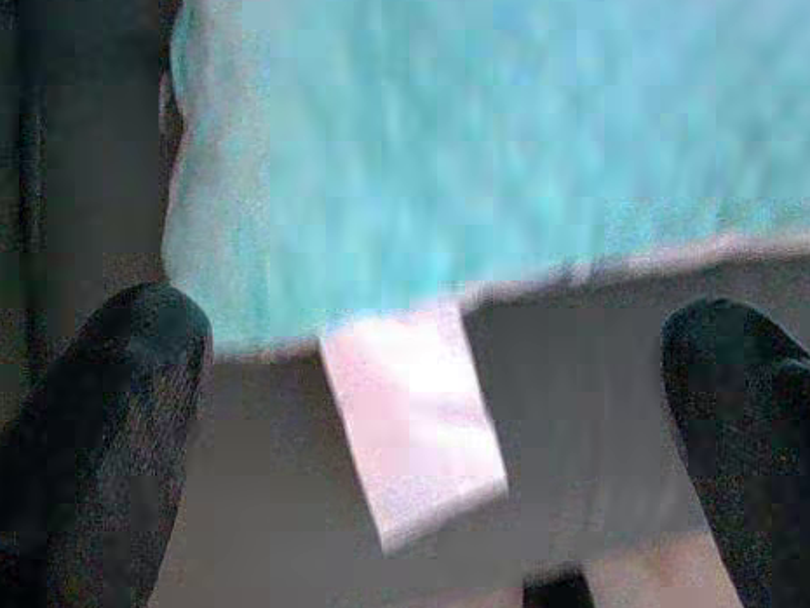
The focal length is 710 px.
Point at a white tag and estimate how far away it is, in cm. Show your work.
Position in the image: (403, 377)
Opposite edges: (350, 442), (484, 404)
Apparent size = √((484 − 350)² + (442 − 404)²) = 139 px
Physical size ≈ 4.3 cm
Distance = focal length × physical size / apparent size = 710 × 4.3 / 139 = 22.0 cm
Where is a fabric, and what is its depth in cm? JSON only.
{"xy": [457, 75], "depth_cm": 18.8}
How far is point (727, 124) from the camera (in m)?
0.211
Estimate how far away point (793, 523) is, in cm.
7.0
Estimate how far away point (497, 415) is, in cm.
24.8
